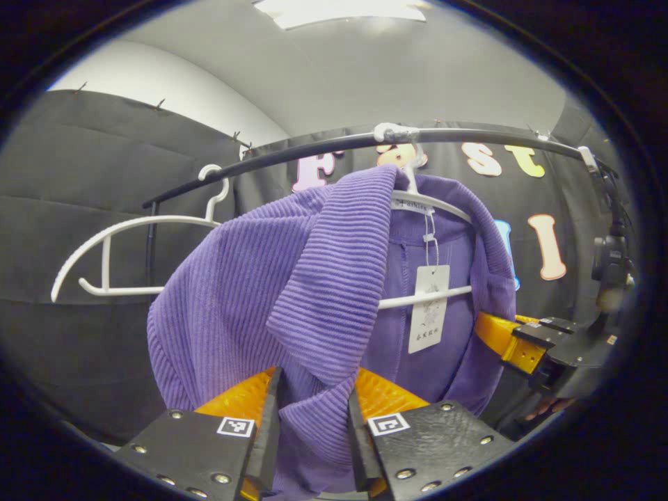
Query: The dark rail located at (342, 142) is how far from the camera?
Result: 22.5 centimeters
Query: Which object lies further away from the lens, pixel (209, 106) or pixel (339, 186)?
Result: pixel (209, 106)
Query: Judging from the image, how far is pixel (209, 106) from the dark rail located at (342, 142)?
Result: 204.2 centimeters
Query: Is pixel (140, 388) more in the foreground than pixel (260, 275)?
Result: nope
